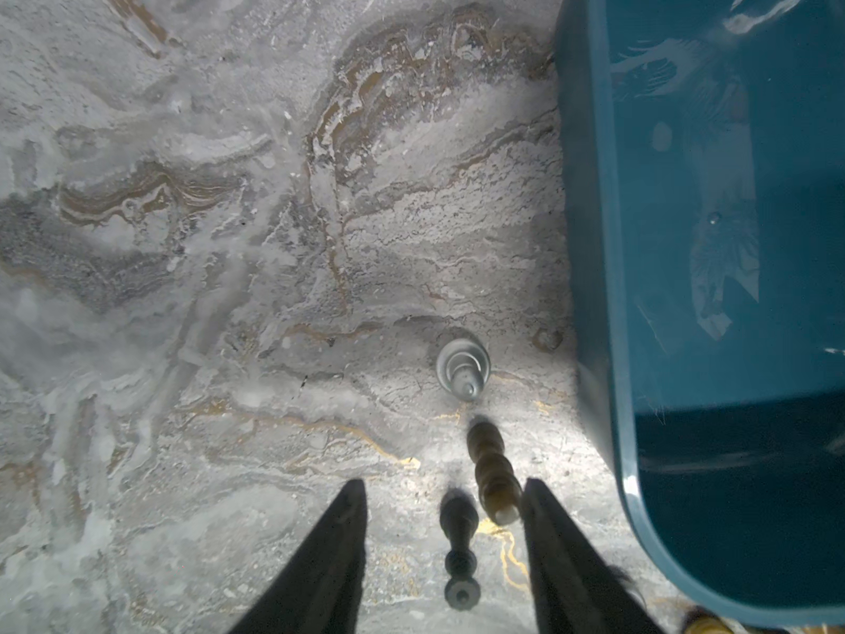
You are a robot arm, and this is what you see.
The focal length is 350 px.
<question>Should the arm shift up or down, in the image from its camera, to be aimed at the dark teal storage box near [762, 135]?</question>
<answer>up</answer>
<question>Is the dark teal storage box to the gripper's left or to its right?</question>
<answer>right</answer>
<question>Robot, how far forward along the tool axis is the dark teal storage box from your fingertips, in cm?</question>
<answer>around 11.4 centimeters</answer>
